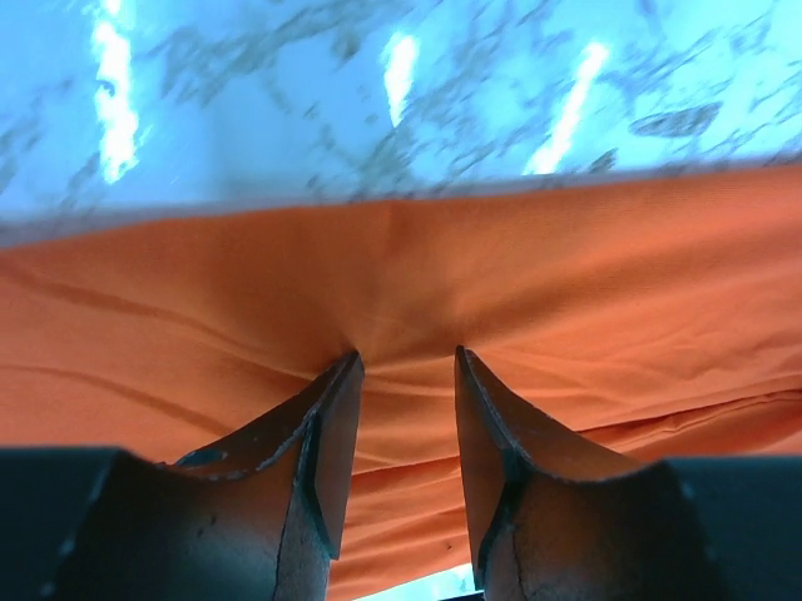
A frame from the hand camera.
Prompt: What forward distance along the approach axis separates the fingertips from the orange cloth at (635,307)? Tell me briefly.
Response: The orange cloth: 0.021 m.

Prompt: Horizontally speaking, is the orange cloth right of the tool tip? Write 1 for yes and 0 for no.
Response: 1

